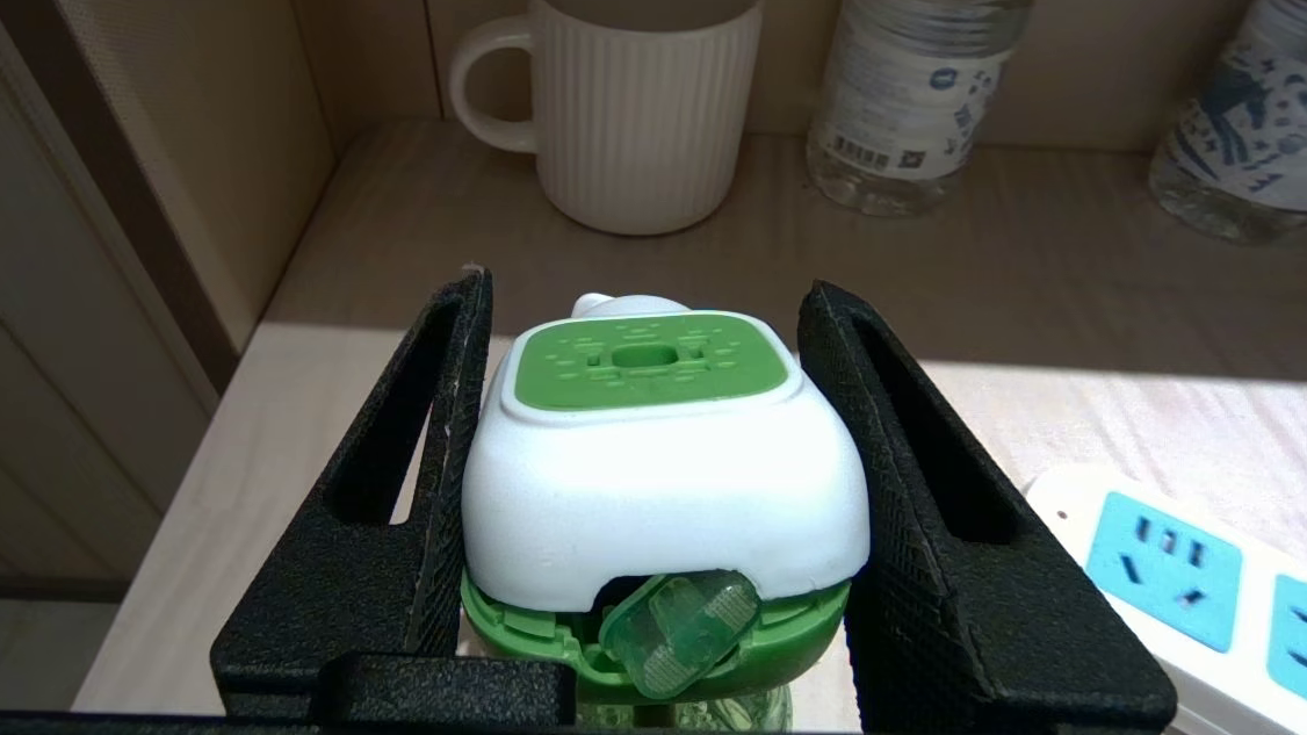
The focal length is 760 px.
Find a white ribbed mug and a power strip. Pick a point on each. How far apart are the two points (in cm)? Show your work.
White ribbed mug: at (647, 156), depth ≈ 30.2 cm
Power strip: at (1214, 597), depth ≈ 19.8 cm
Gap across the image ≈ 19.9 cm
Depth gap = 30.2 − 19.8 = 10.4 cm
Distance = √(gap across the image² + depth gap²) = √(19.9² + 10.4²) = 22.5 cm
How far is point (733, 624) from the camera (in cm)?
6.7
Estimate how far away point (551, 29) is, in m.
0.280
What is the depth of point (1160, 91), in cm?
35.7
